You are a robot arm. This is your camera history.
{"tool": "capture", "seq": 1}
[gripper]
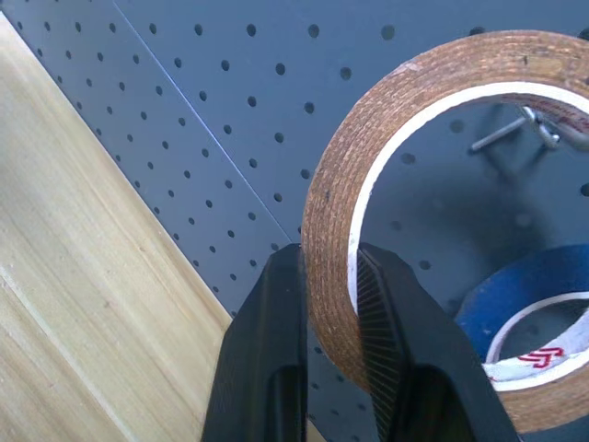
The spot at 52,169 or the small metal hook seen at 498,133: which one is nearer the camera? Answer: Measured from the camera, the closer of the spot at 52,169 and the small metal hook seen at 498,133 is the small metal hook seen at 498,133.
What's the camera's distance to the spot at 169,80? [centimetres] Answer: The spot at 169,80 sits 22.1 cm from the camera.
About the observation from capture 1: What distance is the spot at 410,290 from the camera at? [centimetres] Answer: The spot at 410,290 sits 7.3 cm from the camera.
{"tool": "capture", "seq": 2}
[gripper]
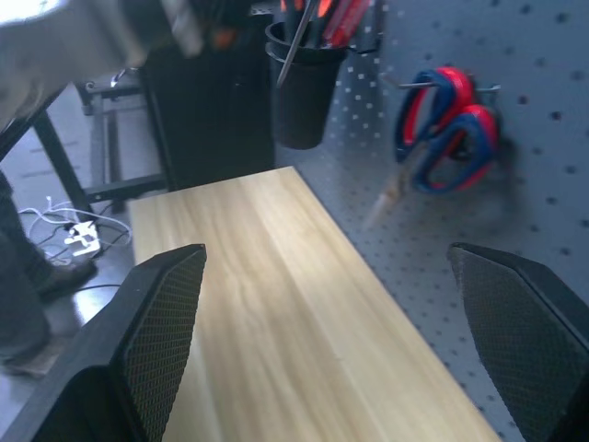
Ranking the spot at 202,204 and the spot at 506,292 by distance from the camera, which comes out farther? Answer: Measured from the camera, the farther of the spot at 202,204 and the spot at 506,292 is the spot at 202,204.
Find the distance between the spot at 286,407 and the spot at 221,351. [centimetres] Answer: A string stretched from the spot at 286,407 to the spot at 221,351 would measure 8.9 cm.
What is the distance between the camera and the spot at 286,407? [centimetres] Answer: The depth of the spot at 286,407 is 33.6 cm.
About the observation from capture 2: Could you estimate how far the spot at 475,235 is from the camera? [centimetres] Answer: In camera coordinates, the spot at 475,235 has a depth of 30.1 cm.
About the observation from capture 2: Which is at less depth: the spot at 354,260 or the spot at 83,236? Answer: The spot at 354,260 and the spot at 83,236 differ in depth, and the closer of them is the spot at 354,260.
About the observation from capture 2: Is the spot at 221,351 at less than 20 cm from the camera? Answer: nope
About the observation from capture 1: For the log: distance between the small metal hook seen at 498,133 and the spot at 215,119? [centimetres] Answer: The direct distance between the small metal hook seen at 498,133 and the spot at 215,119 works out to 15.0 cm.
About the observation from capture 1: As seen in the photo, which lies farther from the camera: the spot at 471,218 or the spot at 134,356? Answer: Between the spot at 471,218 and the spot at 134,356, the more distant from the lens is the spot at 134,356.
